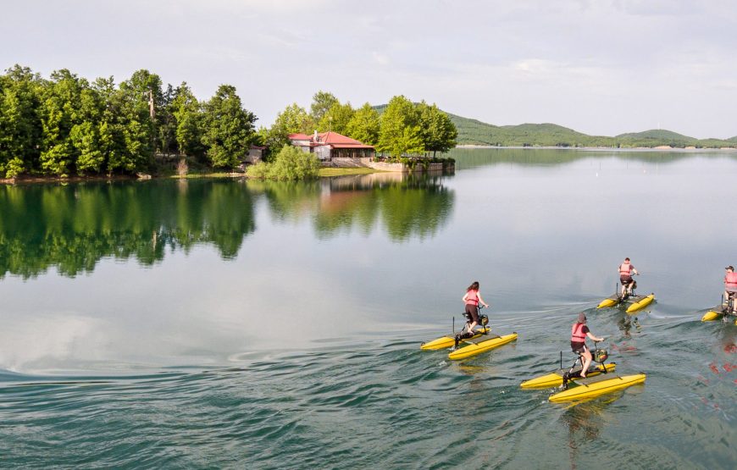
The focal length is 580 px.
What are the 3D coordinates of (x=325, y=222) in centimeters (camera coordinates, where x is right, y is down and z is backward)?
(-404, -120, -5491)

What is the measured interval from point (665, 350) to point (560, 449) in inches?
358

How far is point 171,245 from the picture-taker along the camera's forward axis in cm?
4397

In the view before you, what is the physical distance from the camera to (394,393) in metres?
17.0

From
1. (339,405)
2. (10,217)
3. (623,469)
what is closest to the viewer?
(623,469)

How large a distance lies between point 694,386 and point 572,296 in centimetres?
1168

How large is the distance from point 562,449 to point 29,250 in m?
39.0

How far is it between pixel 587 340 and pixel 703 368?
4.54 meters

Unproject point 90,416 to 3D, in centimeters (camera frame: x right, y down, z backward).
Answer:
(-732, 477, -1531)

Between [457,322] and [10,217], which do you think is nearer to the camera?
[457,322]

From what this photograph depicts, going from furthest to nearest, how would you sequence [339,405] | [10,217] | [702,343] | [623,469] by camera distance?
[10,217]
[702,343]
[339,405]
[623,469]

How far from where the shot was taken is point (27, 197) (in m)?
68.6

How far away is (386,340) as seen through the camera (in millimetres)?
22266

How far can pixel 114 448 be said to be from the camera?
1377cm

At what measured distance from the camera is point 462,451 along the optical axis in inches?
551

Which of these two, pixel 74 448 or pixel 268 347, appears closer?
pixel 74 448

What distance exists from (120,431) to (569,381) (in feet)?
41.1

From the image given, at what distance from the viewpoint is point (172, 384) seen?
17.8 meters

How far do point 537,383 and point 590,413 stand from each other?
1771mm

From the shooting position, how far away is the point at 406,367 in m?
19.0

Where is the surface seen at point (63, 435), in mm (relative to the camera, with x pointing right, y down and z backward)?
(-7473, 4927, -14281)

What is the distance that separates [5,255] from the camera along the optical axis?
38.6 m
